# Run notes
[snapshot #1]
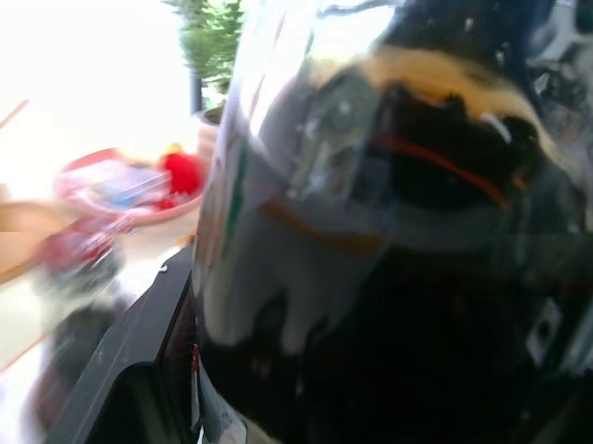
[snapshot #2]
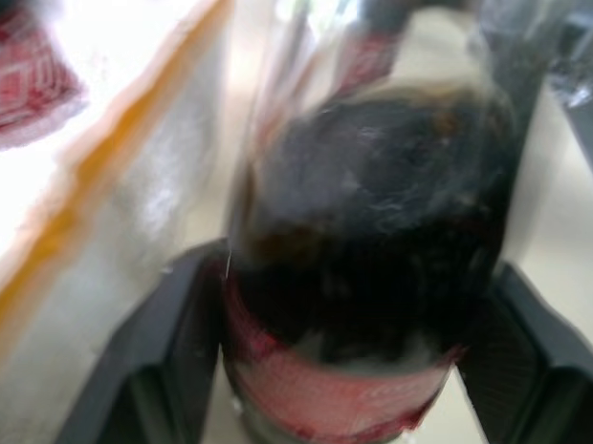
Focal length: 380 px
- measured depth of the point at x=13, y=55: 9.7 centimetres
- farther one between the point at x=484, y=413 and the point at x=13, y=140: The point at x=13, y=140
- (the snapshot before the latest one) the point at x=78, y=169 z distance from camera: 49.3 centimetres
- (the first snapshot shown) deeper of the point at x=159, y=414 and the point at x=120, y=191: The point at x=120, y=191
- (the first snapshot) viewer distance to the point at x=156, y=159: 50.2 centimetres
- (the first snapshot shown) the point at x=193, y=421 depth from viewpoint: 6.7 centimetres
